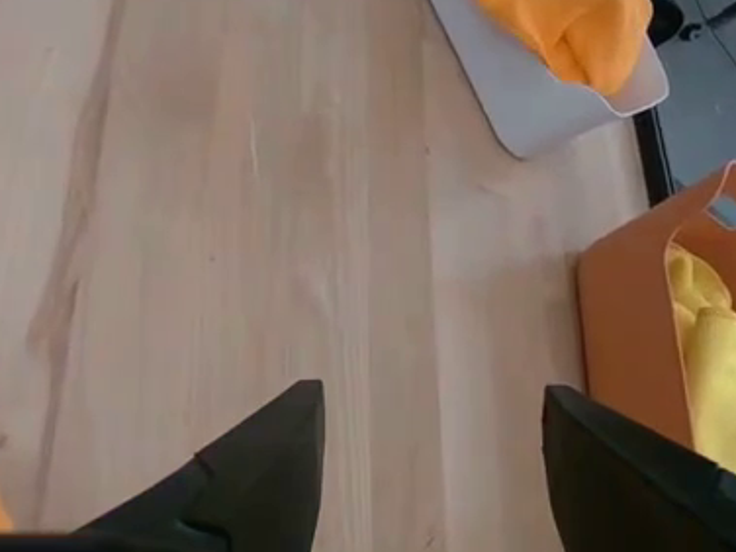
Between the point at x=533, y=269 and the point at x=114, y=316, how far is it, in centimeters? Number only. 28.3
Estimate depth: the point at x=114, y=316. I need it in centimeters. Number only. 23.6
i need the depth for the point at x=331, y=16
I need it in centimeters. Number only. 37.2
